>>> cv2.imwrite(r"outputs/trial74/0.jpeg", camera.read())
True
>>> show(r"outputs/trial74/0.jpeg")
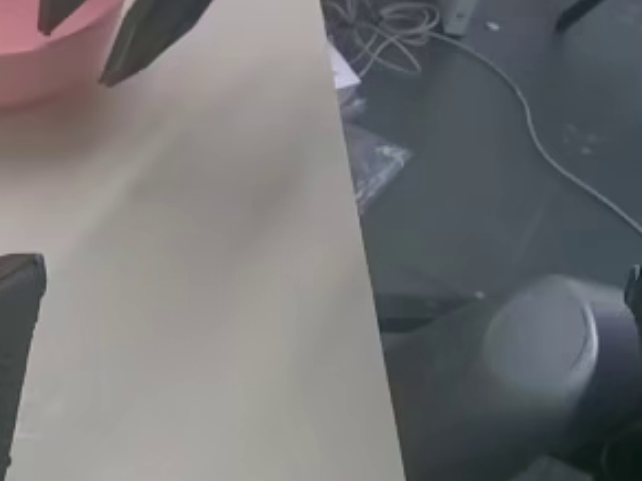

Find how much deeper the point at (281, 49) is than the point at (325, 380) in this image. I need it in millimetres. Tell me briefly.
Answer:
By about 122mm.
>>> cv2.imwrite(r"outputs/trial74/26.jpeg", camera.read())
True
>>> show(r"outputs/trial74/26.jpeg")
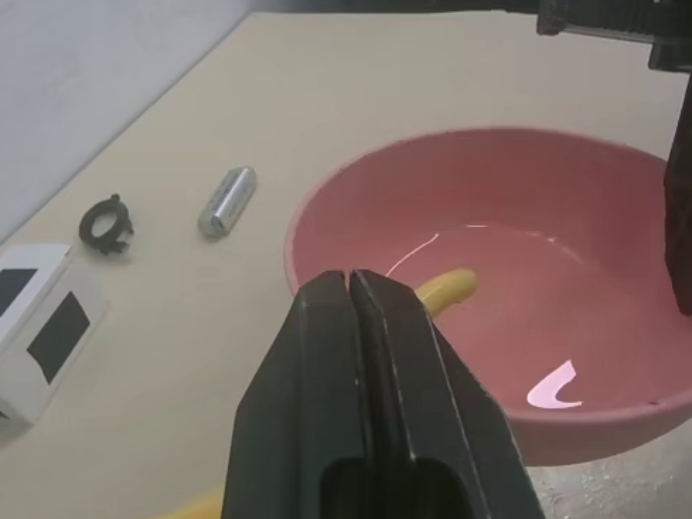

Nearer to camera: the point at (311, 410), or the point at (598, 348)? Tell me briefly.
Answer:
Should be the point at (311, 410).
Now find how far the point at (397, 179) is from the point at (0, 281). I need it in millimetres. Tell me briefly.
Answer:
My estimate is 297mm.
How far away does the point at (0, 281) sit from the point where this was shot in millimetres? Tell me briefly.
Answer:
369mm, roughly.
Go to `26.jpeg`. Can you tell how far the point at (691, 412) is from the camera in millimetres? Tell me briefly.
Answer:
The depth is 138mm.
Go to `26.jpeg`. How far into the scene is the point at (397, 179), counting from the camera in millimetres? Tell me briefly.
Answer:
Close to 233mm.
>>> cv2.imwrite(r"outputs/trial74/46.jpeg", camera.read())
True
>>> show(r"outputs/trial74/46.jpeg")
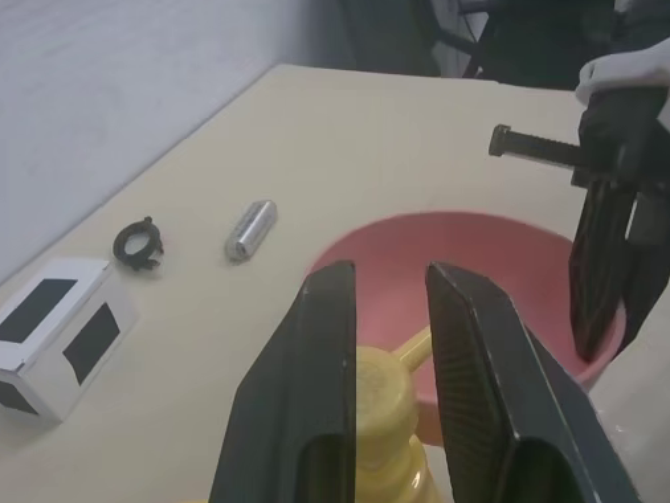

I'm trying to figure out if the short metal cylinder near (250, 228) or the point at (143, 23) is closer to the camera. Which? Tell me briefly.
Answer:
Looks like the short metal cylinder near (250, 228).
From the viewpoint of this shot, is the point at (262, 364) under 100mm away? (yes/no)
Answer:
Yes
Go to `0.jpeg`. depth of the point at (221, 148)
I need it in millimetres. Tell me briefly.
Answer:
Close to 414mm.
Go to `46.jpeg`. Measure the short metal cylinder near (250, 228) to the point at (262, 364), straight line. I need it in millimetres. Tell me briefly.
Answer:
My estimate is 421mm.
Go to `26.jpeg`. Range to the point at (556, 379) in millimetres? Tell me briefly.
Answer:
Maybe 193mm.
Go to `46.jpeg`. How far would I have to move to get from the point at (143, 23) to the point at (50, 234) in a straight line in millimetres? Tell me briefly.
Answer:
They're about 289mm apart.
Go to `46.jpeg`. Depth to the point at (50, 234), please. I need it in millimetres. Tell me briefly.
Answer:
Maybe 595mm.
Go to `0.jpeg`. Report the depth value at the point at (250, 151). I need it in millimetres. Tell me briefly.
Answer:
Somewhere near 418mm.
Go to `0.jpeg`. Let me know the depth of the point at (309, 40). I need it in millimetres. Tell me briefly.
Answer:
I'd say 479mm.
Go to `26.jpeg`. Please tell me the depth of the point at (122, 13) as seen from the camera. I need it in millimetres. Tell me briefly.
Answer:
Somewhere near 639mm.
